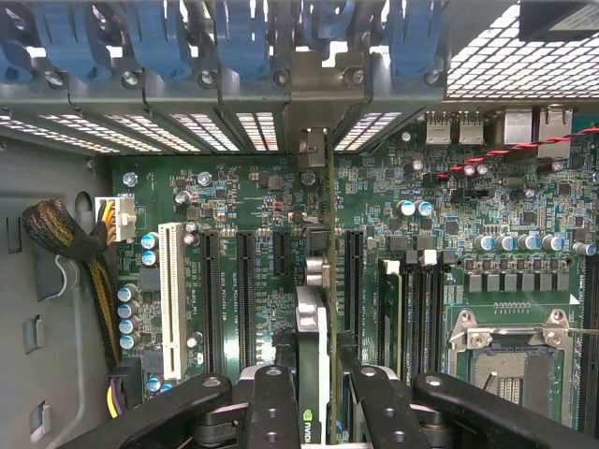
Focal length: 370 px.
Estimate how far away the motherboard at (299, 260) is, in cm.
21.8
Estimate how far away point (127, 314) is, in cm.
20.5
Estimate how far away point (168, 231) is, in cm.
19.8
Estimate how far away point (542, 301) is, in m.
0.218
